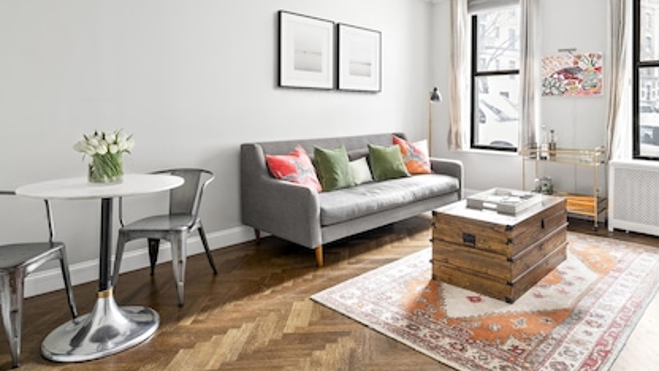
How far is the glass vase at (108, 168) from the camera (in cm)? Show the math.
Endpoints: (87, 168), (123, 168)
Real size ≈ 18.4 cm
Size in pixels = 123 − 87 = 36 px
Focal length ≈ 450 px
Distance from the camera = focal length × real size ÷ size in pixels = 450 × 18.4 ÷ 36 = 230.0 cm
